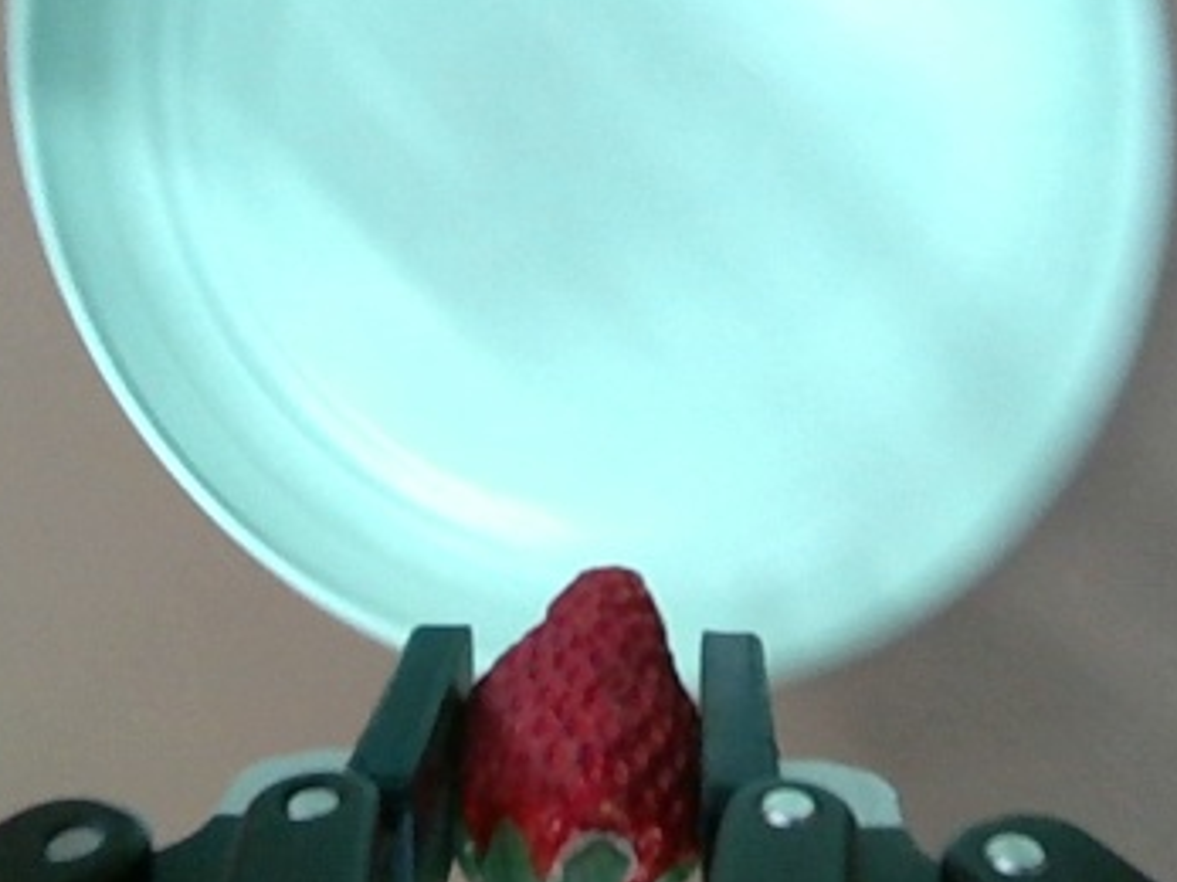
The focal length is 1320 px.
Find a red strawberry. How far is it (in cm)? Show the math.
Location: (581, 741)
Edges: (462, 742), (700, 742)
Size in the image = 700 - 462 = 238 px
True size ~ 2.6 cm
Depth = focal length * true size / size in the image = 1320 * 2.6 / 238 = 14.4 cm
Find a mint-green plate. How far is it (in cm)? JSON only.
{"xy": [588, 39], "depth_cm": 22.9}
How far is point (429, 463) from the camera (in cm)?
25.5
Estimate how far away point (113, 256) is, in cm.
25.3
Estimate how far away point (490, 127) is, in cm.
23.9
